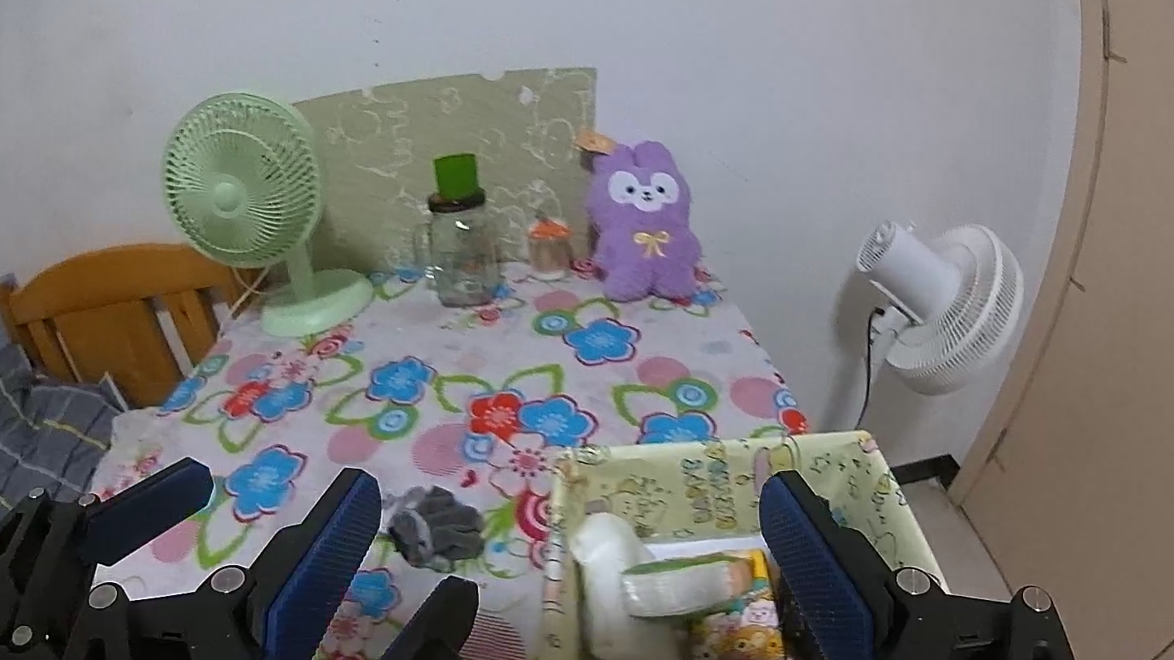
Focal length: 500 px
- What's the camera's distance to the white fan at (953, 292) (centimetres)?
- I'd estimate 58.0 centimetres.
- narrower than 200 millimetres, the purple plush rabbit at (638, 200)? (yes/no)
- yes
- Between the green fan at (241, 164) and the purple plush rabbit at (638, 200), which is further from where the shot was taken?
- The purple plush rabbit is deeper.
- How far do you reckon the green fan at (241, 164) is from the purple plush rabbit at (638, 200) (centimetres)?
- About 46.8 centimetres.
